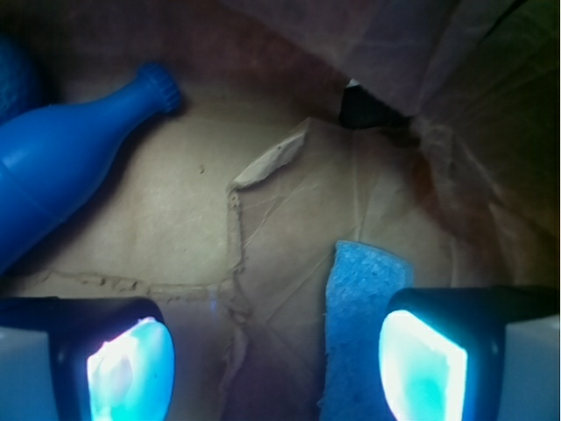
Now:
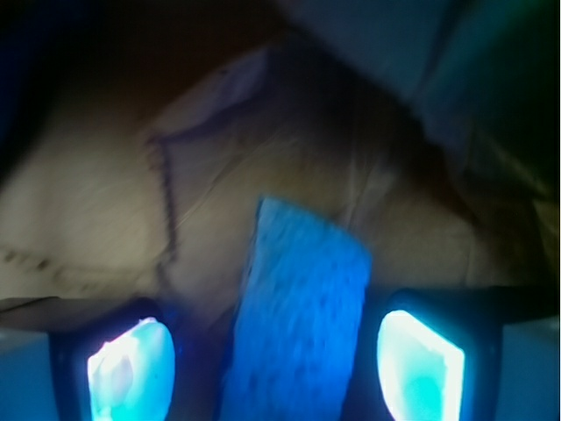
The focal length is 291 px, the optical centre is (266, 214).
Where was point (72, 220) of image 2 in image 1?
[158, 248]
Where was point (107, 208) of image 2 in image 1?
[185, 237]
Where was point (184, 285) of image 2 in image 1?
[247, 291]
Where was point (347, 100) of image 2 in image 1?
[347, 155]
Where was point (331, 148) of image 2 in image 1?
[340, 188]
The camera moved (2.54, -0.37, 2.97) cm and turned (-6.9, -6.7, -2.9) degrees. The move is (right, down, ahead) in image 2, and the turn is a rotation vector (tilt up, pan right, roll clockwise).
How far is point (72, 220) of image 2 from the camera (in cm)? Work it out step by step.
Same point in image 1: (158, 248)
Lens distortion: too large to triangulate
Depth by eye ≈ 7.4 cm
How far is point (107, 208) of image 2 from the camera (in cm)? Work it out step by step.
Same point in image 1: (185, 237)
Lens distortion: small
With the camera's turn undone = (185, 237) rotated by (6.9, 6.7, 2.9) degrees = (221, 199)
Parallax in x = 221 - 107 = 114 px
Pixels from centre = 221 - 266 = -45 px
Depth = (focal length * move right - pixels from centre * move ahead) / parallax = (291 * 2.54 - (-45) * 2.97) / 114 = (739.14 - (-133.65)) / 114 = 872.79 / 114 = 7.7 cm
